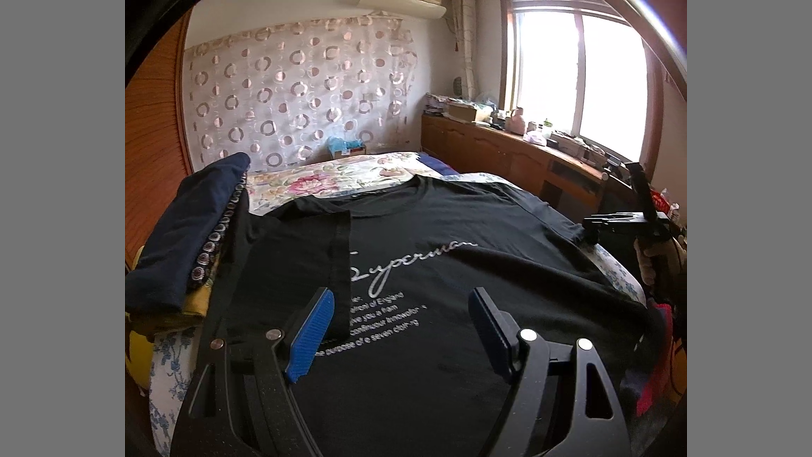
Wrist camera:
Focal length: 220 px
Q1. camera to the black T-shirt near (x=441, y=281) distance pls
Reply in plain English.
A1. 21.3 cm or so.

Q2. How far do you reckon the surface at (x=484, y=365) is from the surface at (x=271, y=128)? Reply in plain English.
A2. They're about 202.5 cm apart.

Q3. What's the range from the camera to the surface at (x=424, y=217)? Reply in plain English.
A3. Approximately 30.6 cm.

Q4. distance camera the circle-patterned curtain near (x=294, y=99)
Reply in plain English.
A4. 139.7 cm.

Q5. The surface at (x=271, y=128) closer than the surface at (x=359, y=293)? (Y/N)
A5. N

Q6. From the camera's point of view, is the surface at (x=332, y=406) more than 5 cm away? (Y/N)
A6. Y

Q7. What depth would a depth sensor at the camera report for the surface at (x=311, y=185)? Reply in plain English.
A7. Roughly 99.0 cm from the viewpoint.

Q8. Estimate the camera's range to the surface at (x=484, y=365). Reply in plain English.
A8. It's about 13.8 cm away.

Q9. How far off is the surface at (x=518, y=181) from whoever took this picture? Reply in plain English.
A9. Depth: 132.2 cm.

